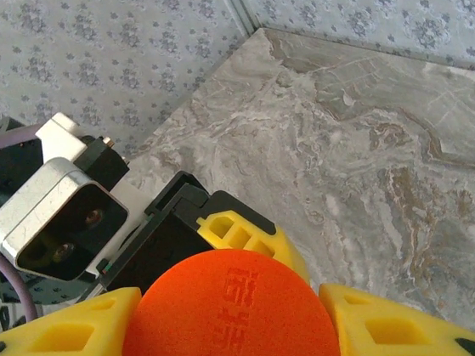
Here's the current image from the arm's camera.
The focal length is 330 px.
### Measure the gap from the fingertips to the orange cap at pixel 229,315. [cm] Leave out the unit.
1.2

